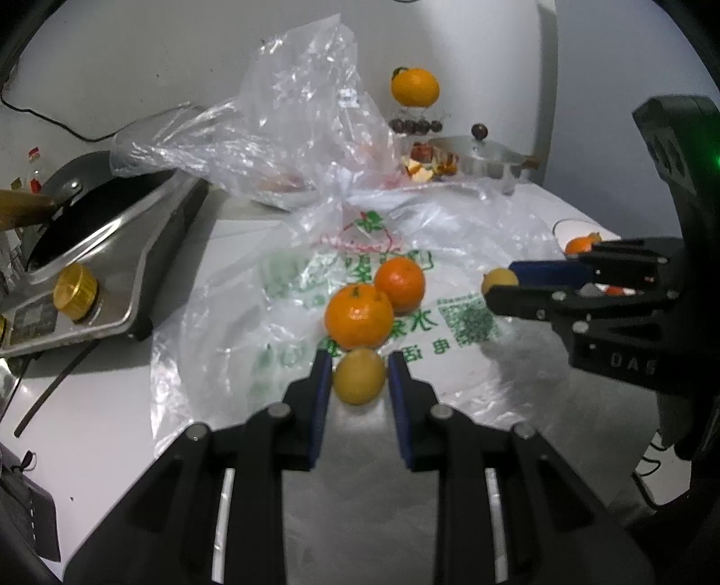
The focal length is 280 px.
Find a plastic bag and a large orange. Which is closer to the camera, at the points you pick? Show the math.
Plastic bag: pixel (301, 135), depth ≈ 26.5 cm
Large orange: pixel (358, 315), depth ≈ 16.2 cm
Compare the depths: 16.2 < 26.5
Closer: large orange
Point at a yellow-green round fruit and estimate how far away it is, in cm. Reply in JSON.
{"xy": [358, 380], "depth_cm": 11.4}
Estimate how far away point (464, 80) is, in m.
0.522
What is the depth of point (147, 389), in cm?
15.3
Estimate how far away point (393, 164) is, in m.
0.335
